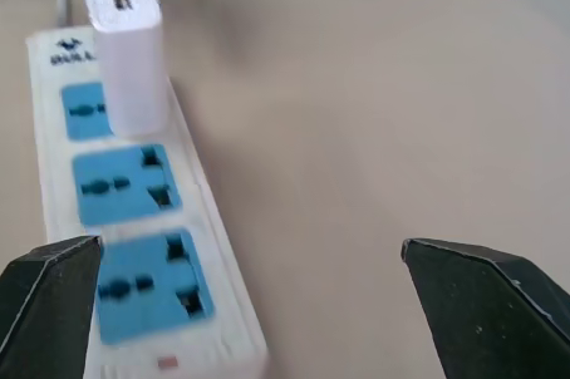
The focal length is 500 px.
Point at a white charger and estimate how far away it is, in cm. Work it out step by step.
Location: (124, 13)
Opposite edges: (99, 58), (163, 46)
Span in pixels = √((163 − 99)² + (58 − 46)²) = 65 px
Physical span ≈ 2.3 cm
Distance = focal length × physical span / span in pixels = 500 × 2.3 / 65 = 17.7 cm
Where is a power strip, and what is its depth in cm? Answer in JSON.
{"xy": [177, 343], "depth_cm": 14.8}
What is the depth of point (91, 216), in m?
0.173
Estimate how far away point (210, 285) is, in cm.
15.9
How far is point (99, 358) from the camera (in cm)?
14.4
